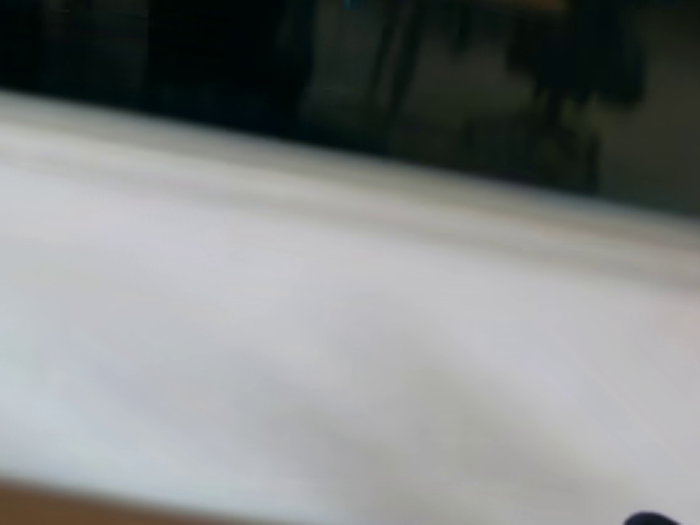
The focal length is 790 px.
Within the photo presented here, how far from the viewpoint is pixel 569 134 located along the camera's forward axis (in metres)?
0.834

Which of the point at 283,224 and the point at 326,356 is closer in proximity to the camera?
the point at 283,224

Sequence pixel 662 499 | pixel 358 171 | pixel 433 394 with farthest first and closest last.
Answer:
pixel 662 499 > pixel 433 394 > pixel 358 171

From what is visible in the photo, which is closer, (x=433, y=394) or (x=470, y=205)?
(x=470, y=205)

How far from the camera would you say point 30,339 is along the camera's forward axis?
66.2 cm

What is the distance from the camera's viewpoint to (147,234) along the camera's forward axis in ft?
1.992

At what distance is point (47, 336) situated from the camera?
0.661 metres

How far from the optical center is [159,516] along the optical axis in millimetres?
758

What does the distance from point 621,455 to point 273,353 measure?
325 millimetres

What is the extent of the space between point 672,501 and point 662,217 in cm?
28.7

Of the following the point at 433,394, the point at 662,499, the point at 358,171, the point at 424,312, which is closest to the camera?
the point at 358,171

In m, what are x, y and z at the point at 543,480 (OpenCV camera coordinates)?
(0.174, 0.202, 0.761)

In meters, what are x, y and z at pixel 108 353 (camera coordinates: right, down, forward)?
(-0.214, 0.080, 0.672)

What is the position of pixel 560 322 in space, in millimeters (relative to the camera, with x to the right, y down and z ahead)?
(163, 48, 661)

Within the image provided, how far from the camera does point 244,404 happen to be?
707mm

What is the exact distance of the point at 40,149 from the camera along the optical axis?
565mm

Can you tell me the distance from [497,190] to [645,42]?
29.0 cm

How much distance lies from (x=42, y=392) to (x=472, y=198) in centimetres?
41.7

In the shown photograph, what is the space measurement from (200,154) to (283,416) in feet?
0.865

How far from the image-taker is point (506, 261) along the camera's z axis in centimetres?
62.8

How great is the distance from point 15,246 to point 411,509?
1.480 ft

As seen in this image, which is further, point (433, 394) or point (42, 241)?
point (433, 394)

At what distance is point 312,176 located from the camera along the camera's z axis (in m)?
0.592
